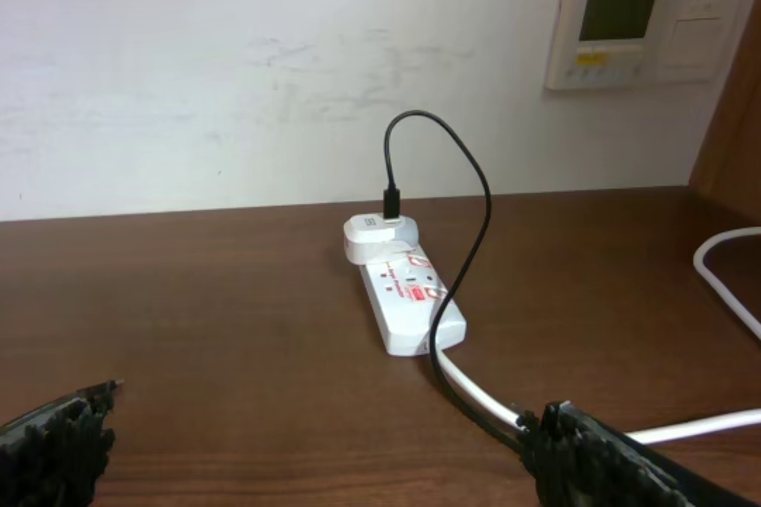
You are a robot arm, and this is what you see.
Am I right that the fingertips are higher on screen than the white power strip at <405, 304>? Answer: no
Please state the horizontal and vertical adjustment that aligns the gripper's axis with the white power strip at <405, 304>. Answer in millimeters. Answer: right: 66mm, down: 123mm
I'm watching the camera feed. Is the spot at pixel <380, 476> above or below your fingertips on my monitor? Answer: below
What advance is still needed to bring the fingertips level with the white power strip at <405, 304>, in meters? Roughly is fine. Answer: 0.25m
